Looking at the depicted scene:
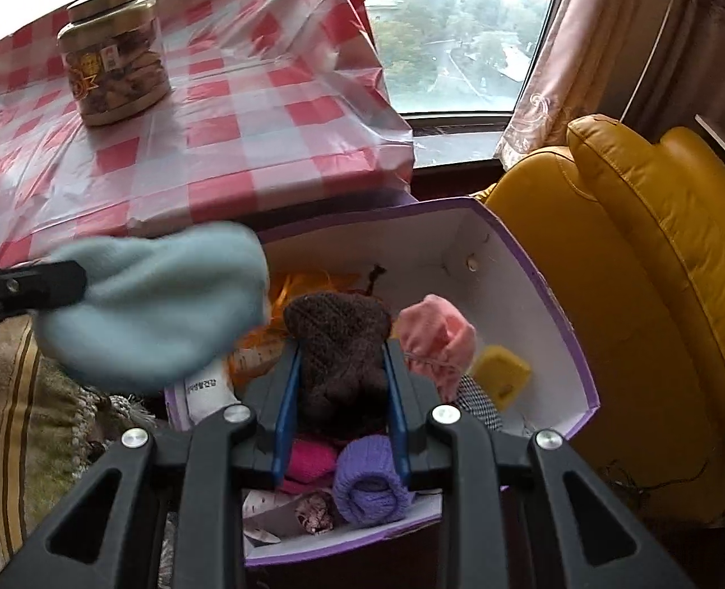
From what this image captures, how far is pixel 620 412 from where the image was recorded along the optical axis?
43.0cm

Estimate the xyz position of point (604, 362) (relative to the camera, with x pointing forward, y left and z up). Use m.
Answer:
(0.453, -0.394, -0.120)

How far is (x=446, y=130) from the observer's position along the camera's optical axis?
1.28 metres

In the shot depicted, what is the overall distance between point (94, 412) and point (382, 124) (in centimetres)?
34.8

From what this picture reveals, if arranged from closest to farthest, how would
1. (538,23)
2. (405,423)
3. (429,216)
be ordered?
(405,423), (429,216), (538,23)

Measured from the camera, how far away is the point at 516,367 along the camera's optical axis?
0.30 meters

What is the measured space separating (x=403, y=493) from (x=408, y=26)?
4.089ft

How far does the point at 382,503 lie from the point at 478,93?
151.3 centimetres

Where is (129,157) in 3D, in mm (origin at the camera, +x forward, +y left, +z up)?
(266, 231, 132)

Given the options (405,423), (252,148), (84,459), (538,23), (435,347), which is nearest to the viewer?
(405,423)

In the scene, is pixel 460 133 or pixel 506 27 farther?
pixel 460 133

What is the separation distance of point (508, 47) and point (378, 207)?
4.247 ft

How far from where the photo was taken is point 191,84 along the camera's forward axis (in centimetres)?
35.5

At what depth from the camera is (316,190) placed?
0.27 metres

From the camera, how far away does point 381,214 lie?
30.5 cm

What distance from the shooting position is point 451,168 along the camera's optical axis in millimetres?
1160

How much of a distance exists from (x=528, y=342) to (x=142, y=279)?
0.32 metres

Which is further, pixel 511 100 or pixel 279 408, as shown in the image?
pixel 511 100

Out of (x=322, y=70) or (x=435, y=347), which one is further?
(x=322, y=70)

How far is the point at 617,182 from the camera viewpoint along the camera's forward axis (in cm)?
35.6

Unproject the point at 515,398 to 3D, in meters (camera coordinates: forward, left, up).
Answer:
(0.327, -0.160, -0.112)

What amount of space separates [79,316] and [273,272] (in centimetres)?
20.5

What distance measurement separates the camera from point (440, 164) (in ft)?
3.73
